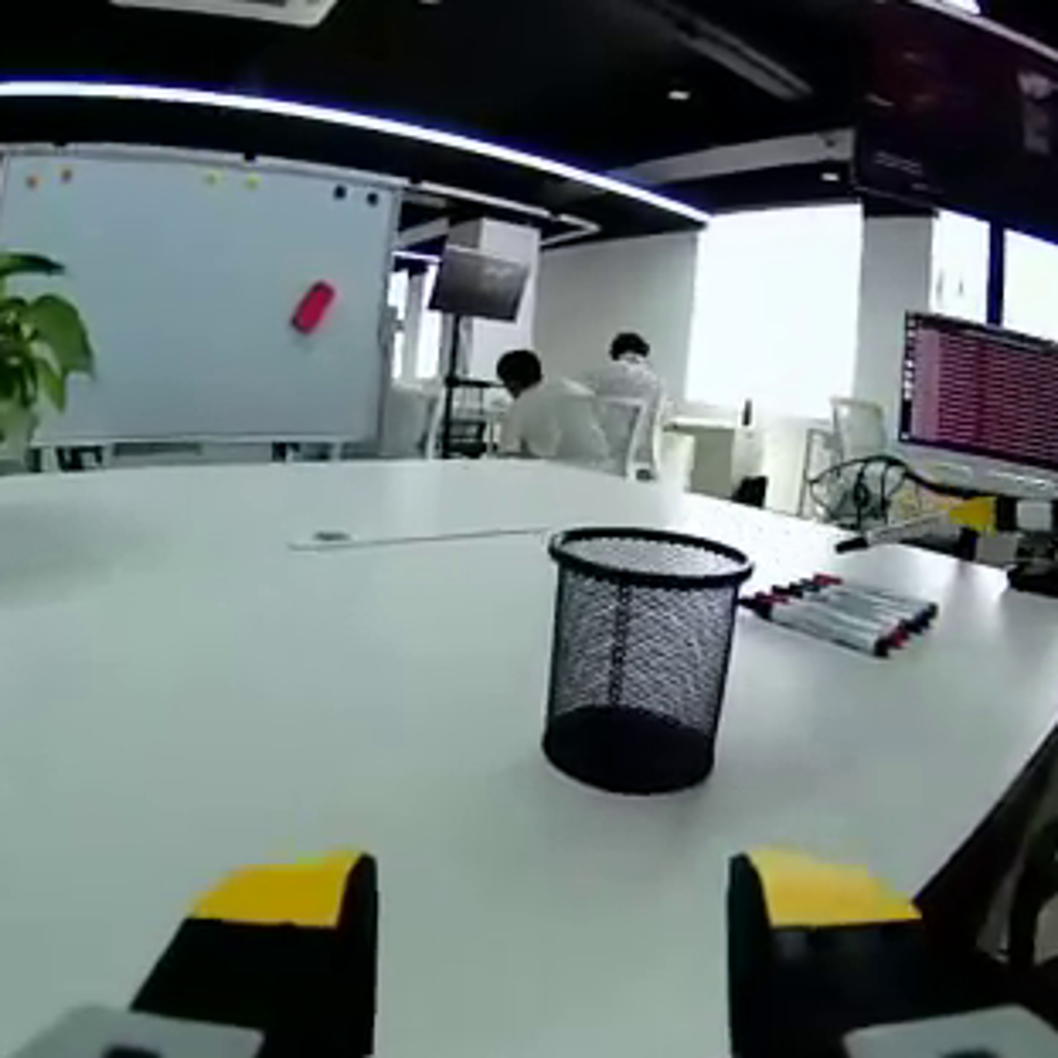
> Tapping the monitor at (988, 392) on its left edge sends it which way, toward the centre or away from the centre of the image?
Away from the centre.
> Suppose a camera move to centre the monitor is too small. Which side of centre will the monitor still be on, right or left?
Right.
